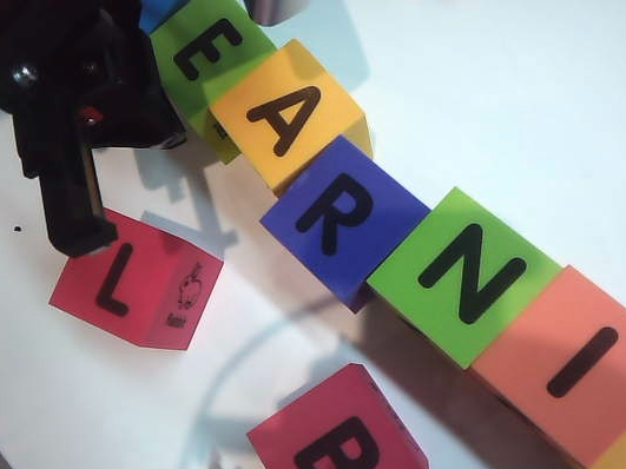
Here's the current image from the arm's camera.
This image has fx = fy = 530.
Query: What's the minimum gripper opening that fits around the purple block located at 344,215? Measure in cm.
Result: It's about 5.0 cm across.
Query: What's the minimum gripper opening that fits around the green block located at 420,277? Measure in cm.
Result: It's about 4.9 cm across.
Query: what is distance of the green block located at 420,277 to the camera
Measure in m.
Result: Maybe 0.205 m.
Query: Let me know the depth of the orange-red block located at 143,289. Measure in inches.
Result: Maybe 9.2 in.
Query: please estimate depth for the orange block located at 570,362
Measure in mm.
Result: It's 189 mm away.
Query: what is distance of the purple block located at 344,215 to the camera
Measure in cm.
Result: It's about 21.7 cm away.
